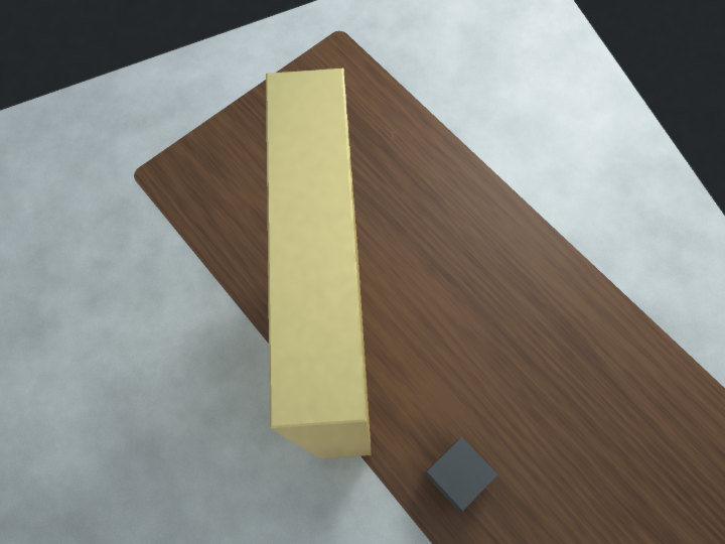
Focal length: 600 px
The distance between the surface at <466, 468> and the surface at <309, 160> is 23.9 cm.
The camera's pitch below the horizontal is 70 deg.
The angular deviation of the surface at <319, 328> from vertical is 90 deg.
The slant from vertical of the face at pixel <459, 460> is 90 deg.
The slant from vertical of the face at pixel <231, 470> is 90 deg.
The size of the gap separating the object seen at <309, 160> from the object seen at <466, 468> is 3.9 cm.
